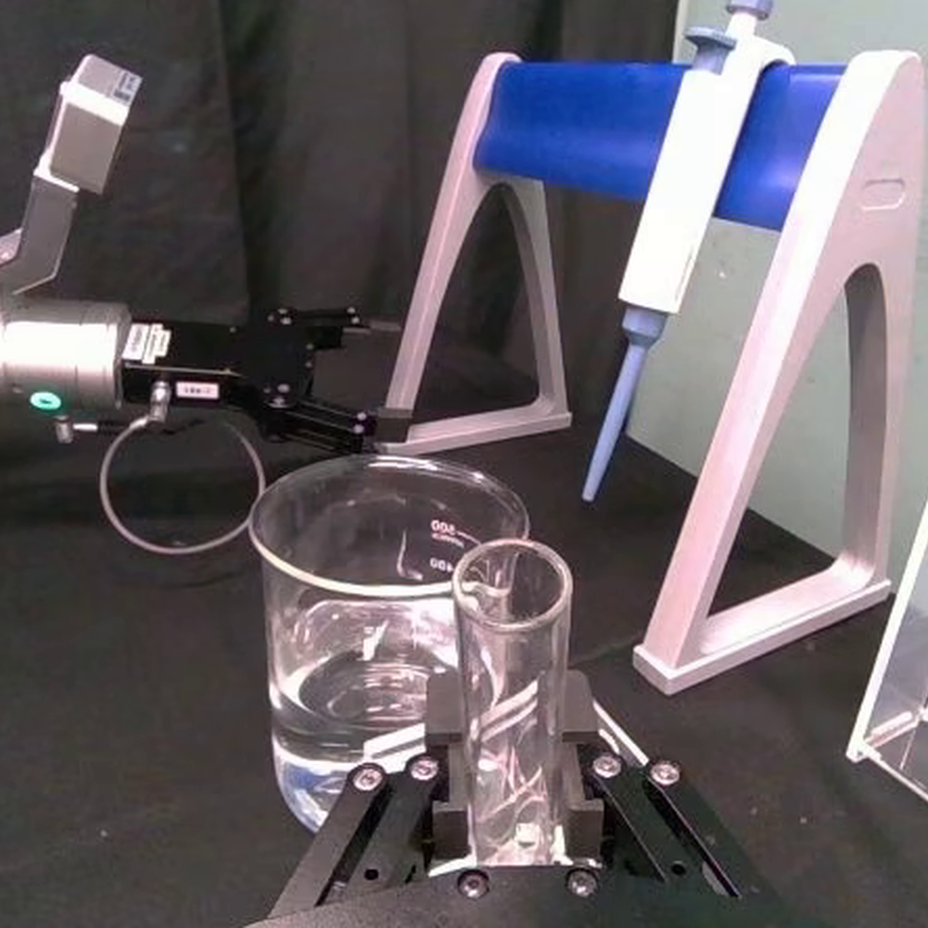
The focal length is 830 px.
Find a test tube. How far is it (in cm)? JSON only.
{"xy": [527, 667], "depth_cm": 12.4}
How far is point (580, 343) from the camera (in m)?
1.027
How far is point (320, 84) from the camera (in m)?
0.838
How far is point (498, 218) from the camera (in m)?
0.960
